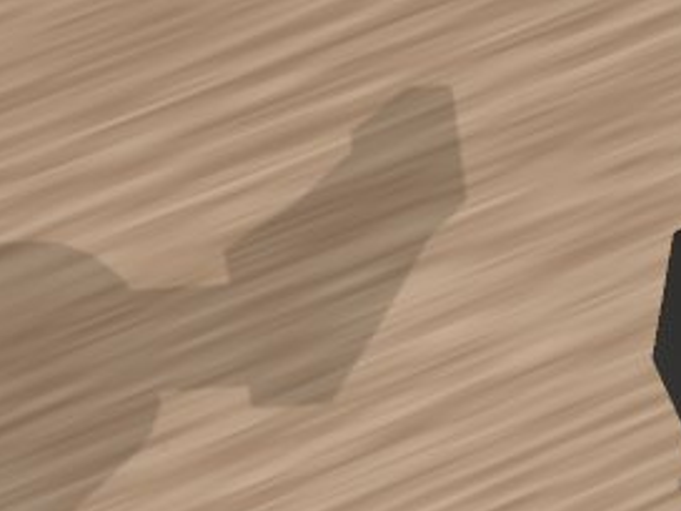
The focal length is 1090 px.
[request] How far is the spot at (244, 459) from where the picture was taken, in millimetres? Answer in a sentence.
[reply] From the viewpoint of this photo, the spot at (244, 459) is 228 millimetres away.
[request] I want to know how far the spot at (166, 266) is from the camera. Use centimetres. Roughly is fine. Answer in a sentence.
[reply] The range from the camera to the spot at (166, 266) is 22 centimetres.
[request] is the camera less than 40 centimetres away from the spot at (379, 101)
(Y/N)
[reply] Y
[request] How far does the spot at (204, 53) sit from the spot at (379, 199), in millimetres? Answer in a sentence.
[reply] The segment joining the spot at (379, 199) and the spot at (204, 53) has a length of 47 millimetres.
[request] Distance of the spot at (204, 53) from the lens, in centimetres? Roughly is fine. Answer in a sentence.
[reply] From the viewpoint of this photo, the spot at (204, 53) is 22 centimetres away.
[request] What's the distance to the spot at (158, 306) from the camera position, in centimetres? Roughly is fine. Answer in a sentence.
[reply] Along the camera's viewing axis, the spot at (158, 306) is 22 centimetres out.
